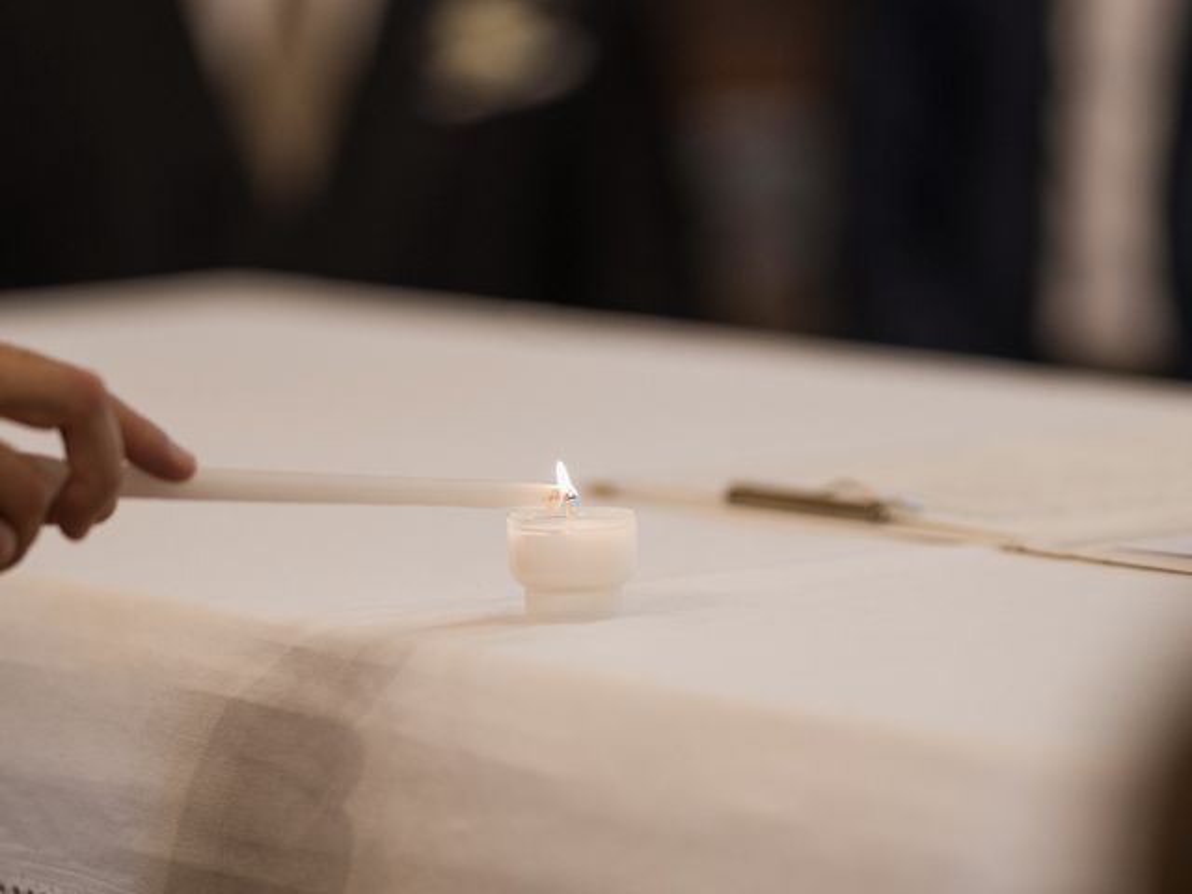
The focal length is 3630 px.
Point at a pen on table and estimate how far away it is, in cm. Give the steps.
Pixel: (772, 500)
Edges: (585, 488), (913, 507)
Span in the image = √((913 − 585)² + (507 − 488)²) = 329 px
True span ≈ 14.6 cm
Depth = focal length × true span ÷ span in the image = 3630 × 14.6 ÷ 329 = 161.1 cm
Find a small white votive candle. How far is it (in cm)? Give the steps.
Pixel: (572, 559)
Edges: (509, 563), (636, 555)
Span in the image = √((636 − 509)² + (563 − 555)²) = 127 px
True span ≈ 4.8 cm
Depth = focal length × true span ÷ span in the image = 3630 × 4.8 ÷ 127 = 137.2 cm
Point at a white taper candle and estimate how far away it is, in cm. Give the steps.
Pixel: (341, 488)
Edges: (125, 485), (561, 496)
Span in the image = √((561 − 125)² + (496 − 485)²) = 436 px
True span ≈ 16.7 cm
Depth = focal length × true span ÷ span in the image = 3630 × 16.7 ÷ 436 = 139.0 cm
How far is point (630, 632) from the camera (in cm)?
137.7
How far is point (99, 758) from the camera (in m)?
1.428
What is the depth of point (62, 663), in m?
1.459
